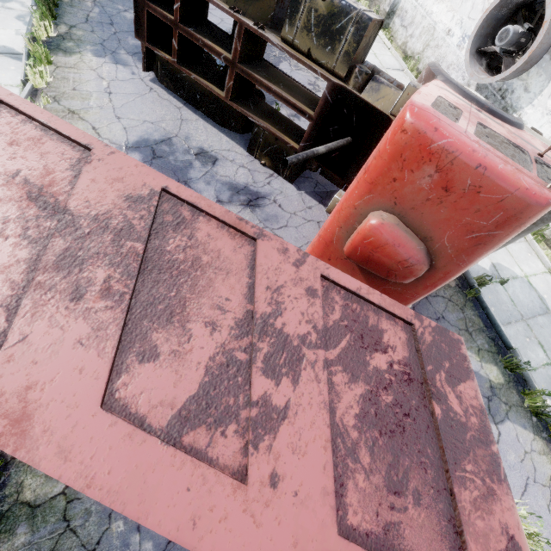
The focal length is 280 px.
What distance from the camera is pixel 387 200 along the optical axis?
3.32 meters

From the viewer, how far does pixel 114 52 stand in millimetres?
7043

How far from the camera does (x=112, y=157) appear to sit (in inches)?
67.1

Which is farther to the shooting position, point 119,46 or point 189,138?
point 119,46

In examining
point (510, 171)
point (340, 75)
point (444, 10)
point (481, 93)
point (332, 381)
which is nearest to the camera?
point (332, 381)

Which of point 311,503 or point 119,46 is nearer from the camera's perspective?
point 311,503

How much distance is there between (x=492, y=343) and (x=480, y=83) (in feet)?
26.3

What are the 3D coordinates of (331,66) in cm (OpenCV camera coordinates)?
(96, -360, 475)

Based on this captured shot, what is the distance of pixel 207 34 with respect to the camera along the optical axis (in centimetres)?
562

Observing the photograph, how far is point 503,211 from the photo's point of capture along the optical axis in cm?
283

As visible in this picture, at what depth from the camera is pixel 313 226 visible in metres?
6.08

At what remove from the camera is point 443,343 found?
1702 mm

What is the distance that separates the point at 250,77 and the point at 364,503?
6.44 m

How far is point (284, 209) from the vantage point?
6094 millimetres

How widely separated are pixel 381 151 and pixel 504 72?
8.39 m

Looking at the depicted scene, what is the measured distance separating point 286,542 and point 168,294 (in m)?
1.18

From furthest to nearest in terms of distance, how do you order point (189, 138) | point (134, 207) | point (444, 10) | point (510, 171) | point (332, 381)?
point (444, 10)
point (189, 138)
point (510, 171)
point (134, 207)
point (332, 381)

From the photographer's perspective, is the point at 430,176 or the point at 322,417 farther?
the point at 430,176

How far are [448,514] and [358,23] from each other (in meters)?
5.84

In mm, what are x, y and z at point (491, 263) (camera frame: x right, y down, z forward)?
(5434, -315, 6941)

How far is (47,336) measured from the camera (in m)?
1.20

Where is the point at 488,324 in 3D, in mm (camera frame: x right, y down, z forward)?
(4713, 1076, 6094)

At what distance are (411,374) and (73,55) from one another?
9532 millimetres
